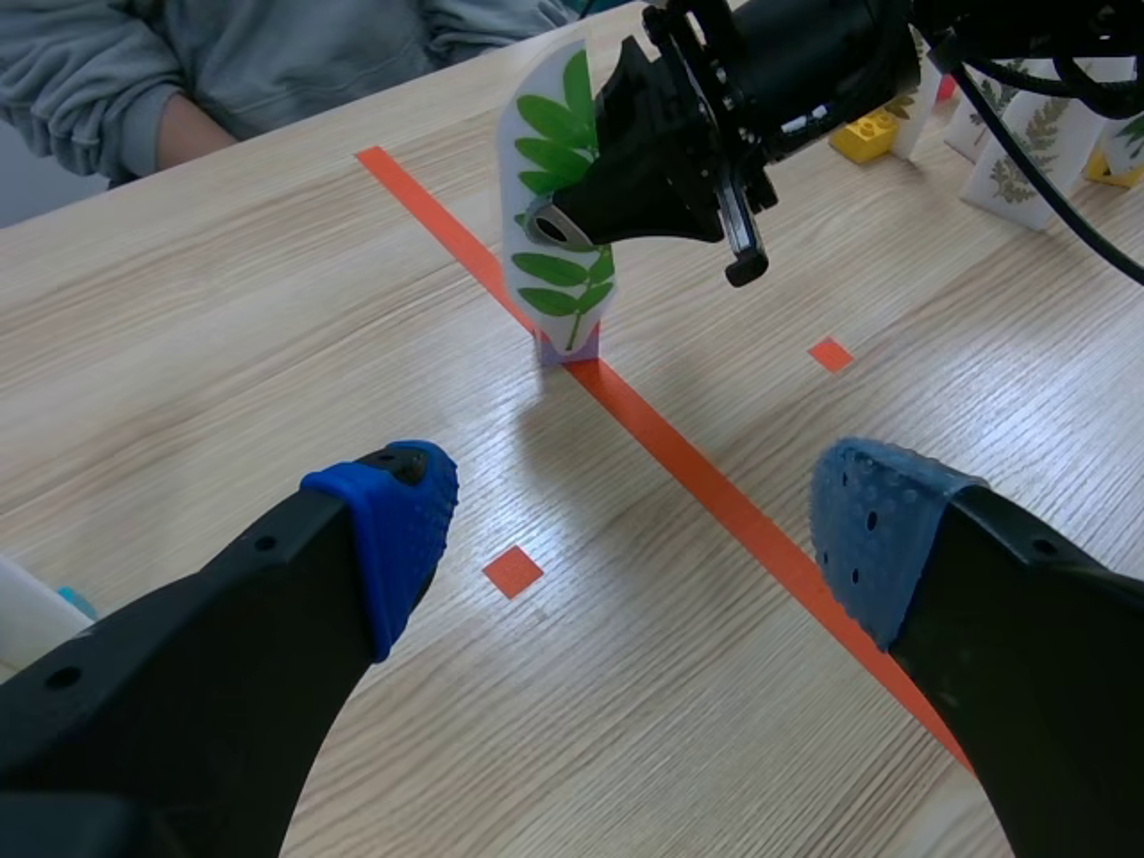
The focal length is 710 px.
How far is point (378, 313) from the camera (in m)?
0.41
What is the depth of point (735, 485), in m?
0.35
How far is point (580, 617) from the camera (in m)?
0.31
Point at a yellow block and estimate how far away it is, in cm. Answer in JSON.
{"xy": [867, 138], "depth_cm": 48.9}
